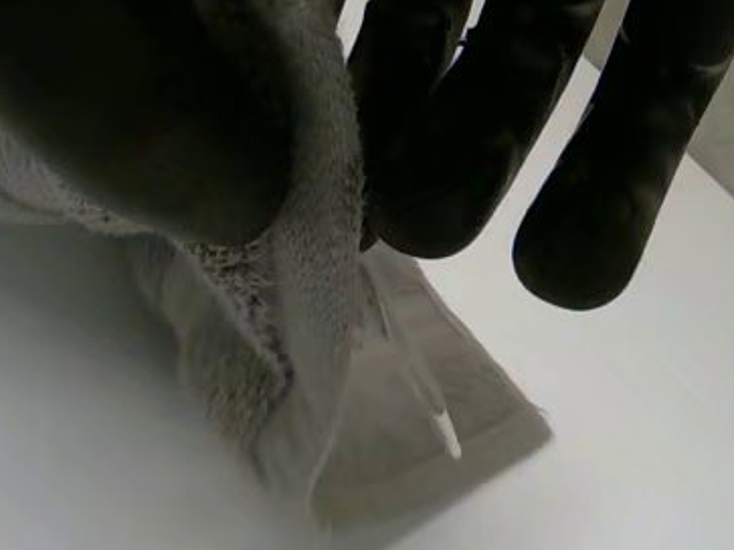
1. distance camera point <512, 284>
48.3cm
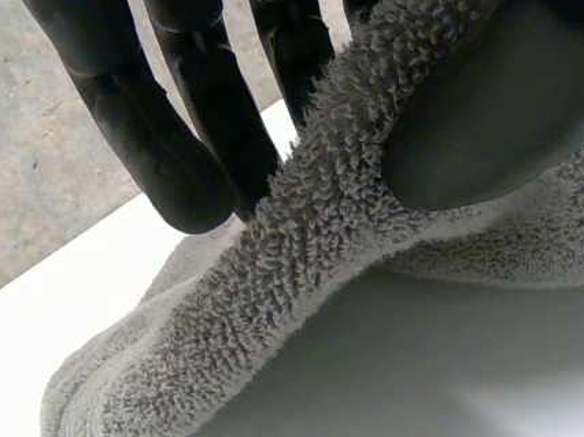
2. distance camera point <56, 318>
52.2cm
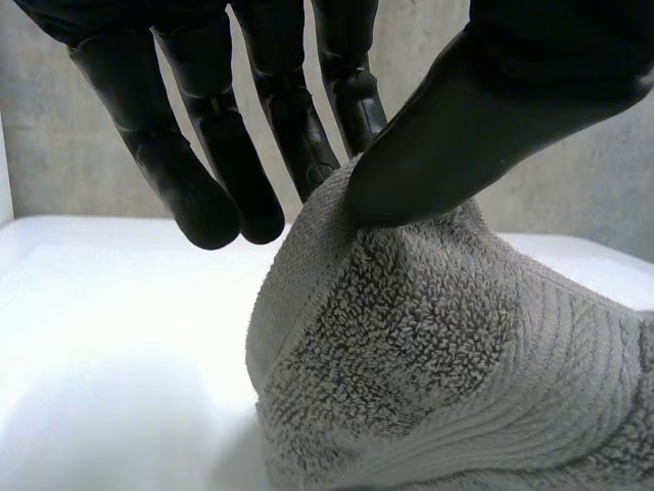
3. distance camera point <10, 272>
45.8cm
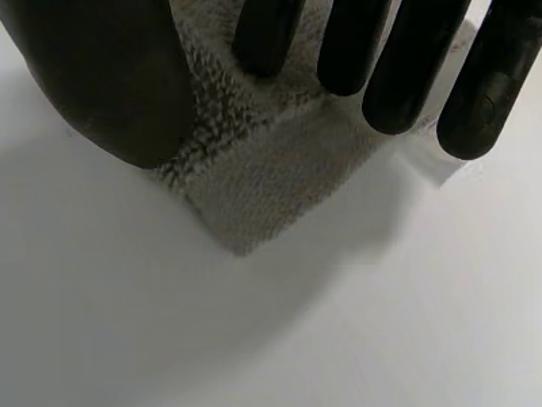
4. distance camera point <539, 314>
18.7cm
